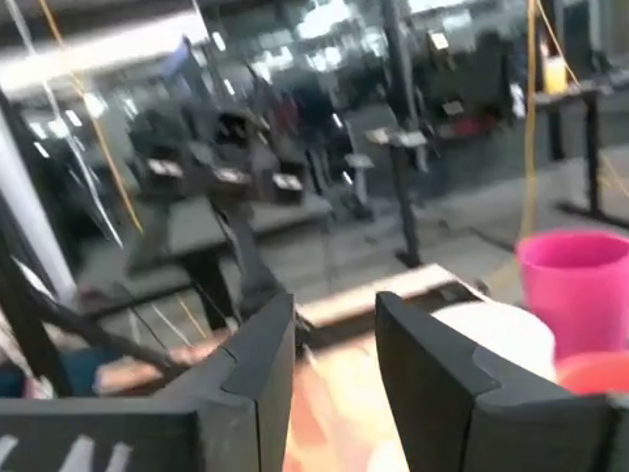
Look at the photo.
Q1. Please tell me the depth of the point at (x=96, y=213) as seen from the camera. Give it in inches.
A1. approx. 145.9 inches

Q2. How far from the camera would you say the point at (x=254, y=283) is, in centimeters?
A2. approx. 71.5 centimeters

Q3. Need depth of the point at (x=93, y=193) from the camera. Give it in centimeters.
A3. approx. 365.0 centimeters

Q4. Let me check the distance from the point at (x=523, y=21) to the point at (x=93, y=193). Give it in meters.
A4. approx. 3.492 meters

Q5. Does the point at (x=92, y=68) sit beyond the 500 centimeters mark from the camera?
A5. no

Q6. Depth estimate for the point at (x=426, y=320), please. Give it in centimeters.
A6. approx. 8.8 centimeters

